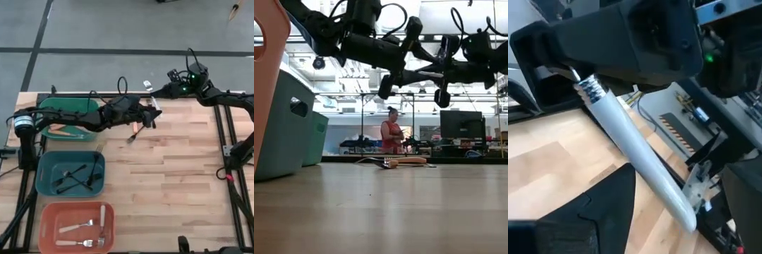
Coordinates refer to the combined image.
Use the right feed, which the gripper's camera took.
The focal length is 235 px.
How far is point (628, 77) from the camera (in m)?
0.103
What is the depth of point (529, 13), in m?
2.648
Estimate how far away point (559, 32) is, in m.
0.072
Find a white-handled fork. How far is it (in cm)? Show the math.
Location: (636, 151)
Edge pixels: (624, 154), (644, 139)
Span in pixels = √((644 − 624)² + (154 − 139)²) = 25 px
Real span ≈ 1.0 cm
Depth = focal length × real span ÷ span in pixels = 235 × 1.0 ÷ 25 = 9.4 cm
